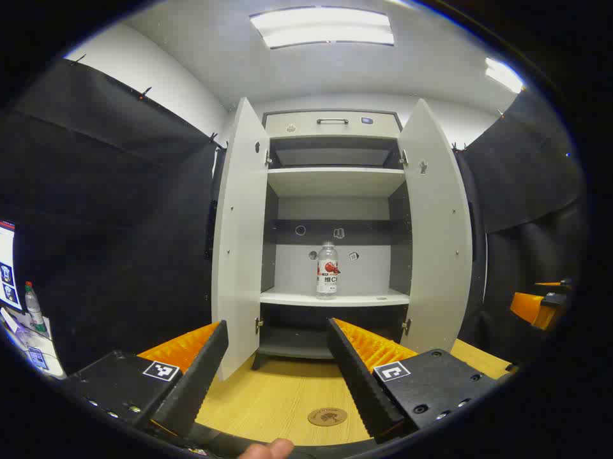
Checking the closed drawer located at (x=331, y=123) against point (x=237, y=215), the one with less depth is point (x=237, y=215).
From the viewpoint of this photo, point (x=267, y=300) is 54.1 centimeters away.
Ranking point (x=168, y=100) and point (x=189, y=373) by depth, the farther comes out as point (x=168, y=100).
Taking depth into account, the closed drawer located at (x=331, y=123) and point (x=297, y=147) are 16.8 centimeters apart.
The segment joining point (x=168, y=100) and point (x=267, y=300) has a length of 190.6 centimeters.
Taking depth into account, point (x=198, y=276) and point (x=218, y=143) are 114.9 centimeters apart.
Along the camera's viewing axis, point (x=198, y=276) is 105.9 centimeters out.
